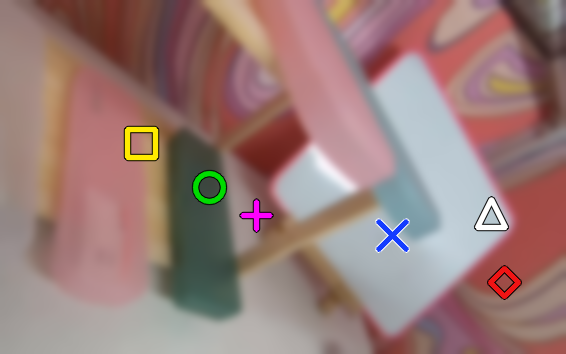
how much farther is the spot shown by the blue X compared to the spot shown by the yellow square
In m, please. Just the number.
0.273
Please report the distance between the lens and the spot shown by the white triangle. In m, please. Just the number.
0.679
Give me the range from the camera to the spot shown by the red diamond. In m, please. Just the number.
0.742
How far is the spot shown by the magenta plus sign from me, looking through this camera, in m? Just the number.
0.592
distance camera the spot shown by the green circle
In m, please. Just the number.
0.409
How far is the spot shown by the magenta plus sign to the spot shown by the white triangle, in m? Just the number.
0.373
